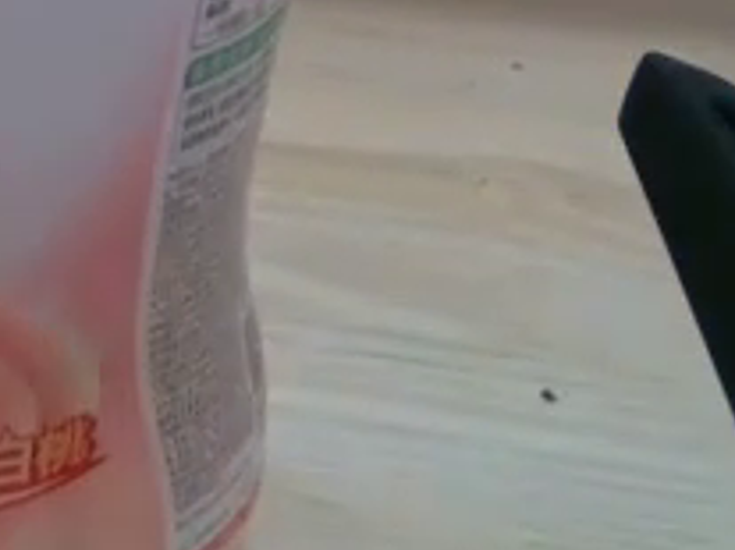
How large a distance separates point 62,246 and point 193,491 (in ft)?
0.179

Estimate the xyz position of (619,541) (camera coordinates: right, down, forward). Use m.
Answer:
(0.043, 0.047, 0.233)

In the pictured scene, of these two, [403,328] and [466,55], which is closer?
[403,328]

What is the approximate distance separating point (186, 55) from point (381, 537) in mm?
128

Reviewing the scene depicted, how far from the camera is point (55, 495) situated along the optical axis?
158 millimetres

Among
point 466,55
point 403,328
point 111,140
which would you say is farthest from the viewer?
point 466,55

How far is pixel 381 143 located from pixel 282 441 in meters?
0.101

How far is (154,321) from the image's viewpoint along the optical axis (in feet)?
0.481

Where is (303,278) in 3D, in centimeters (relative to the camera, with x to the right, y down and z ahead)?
(-1.5, 0.1, 27.1)

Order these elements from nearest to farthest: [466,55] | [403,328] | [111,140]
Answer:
[111,140]
[403,328]
[466,55]

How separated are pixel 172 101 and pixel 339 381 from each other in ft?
0.442

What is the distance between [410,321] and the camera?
0.265 m

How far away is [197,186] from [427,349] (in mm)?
129

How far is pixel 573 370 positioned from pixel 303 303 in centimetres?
5.7

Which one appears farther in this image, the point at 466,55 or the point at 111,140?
the point at 466,55

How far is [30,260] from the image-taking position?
131 mm

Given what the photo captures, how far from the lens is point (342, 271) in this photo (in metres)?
0.273

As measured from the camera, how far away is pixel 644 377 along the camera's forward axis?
263 millimetres

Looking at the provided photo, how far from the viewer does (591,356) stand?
26.4 cm

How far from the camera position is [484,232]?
0.289 metres

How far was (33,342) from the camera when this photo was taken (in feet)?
0.462

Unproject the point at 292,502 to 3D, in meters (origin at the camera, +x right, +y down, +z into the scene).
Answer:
(-0.015, 0.042, 0.227)
